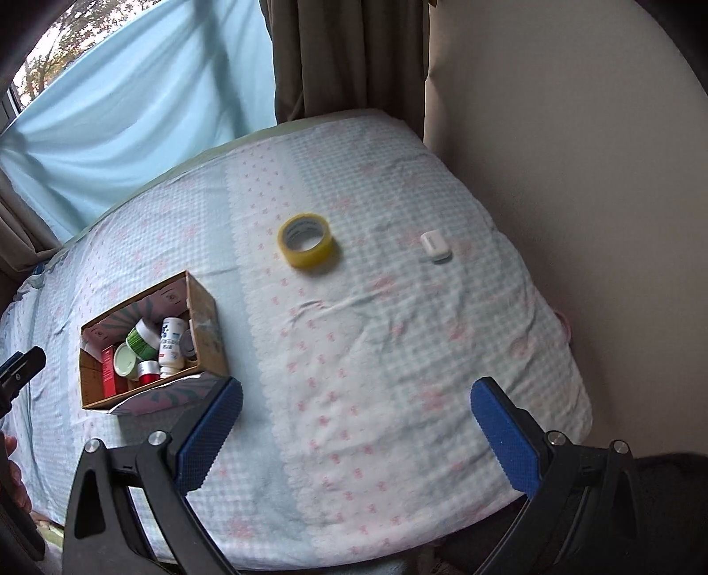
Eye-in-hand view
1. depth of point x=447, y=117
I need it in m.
0.669 metres
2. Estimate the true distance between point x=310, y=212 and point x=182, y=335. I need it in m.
0.338 metres
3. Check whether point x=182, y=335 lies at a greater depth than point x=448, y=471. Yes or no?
yes
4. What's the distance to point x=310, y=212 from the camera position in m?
0.523 metres
